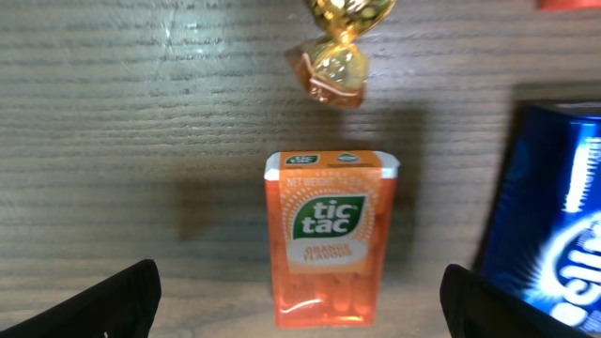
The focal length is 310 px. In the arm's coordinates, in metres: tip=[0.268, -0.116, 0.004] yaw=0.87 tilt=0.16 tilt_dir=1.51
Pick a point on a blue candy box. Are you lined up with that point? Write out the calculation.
Blue candy box: pixel (554, 216)
Going straight down, the gripper lands at: (294, 279)
Error right in the picture ≈ 0.076 m
Error up in the picture ≈ 0.023 m
Picture right, in the arm's axes = (cos(yaw), sin(yaw)) = (cos(0.87), sin(0.87)) = (0.645, 0.764)
Picture up, in the arm's axes = (-sin(yaw), cos(yaw)) = (-0.764, 0.645)
Move = error right * picture right + error up * picture up = 0.076 * (0.645, 0.764) + 0.023 * (-0.764, 0.645) = (0.031, 0.073) m
New position = tip + move = (0.268, -0.116) + (0.031, 0.073) = (0.299, -0.043) m
Distance to move = sqrt(0.031^2 + 0.073^2) = 0.079 m
Lined up (within 0.02 m)? 0.079 >= 0.02, so no
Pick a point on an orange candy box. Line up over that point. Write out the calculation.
Orange candy box: pixel (334, 234)
Going straight down, the gripper lands at: (294, 279)
Error right in the picture ≈ 0.013 m
Error up in the picture ≈ 0.017 m
Picture right, in the arm's axes = (cos(yaw), sin(yaw)) = (cos(0.87), sin(0.87)) = (0.645, 0.764)
Picture up, in the arm's axes = (-sin(yaw), cos(yaw)) = (-0.764, 0.645)
Move = error right * picture right + error up * picture up = 0.013 * (0.645, 0.764) + 0.017 * (-0.764, 0.645) = (-0.005, 0.021) m
New position = tip + move = (0.268, -0.116) + (-0.005, 0.021) = (0.263, -0.095) m
Distance to move = sqrt((-0.005)^2 + 0.021^2) = 0.022 m
Already lined up (within 0.02 m)? 0.022 >= 0.02, so no
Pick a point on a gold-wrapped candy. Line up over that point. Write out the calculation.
Gold-wrapped candy: pixel (334, 56)
Going straight down, the gripper lands at: (294, 279)
Error right in the picture ≈ 0.013 m
Error up in the picture ≈ 0.067 m
Picture right, in the arm's axes = (cos(yaw), sin(yaw)) = (cos(0.87), sin(0.87)) = (0.645, 0.764)
Picture up, in the arm's axes = (-sin(yaw), cos(yaw)) = (-0.764, 0.645)
Move = error right * picture right + error up * picture up = 0.013 * (0.645, 0.764) + 0.067 * (-0.764, 0.645) = (-0.043, 0.053) m
New position = tip + move = (0.268, -0.116) + (-0.043, 0.053) = (0.225, -0.063) m
Distance to move = sqrt((-0.043)^2 + 0.053^2) = 0.068 m
Already lined up (within 0.02 m)? 0.068 >= 0.02, so no
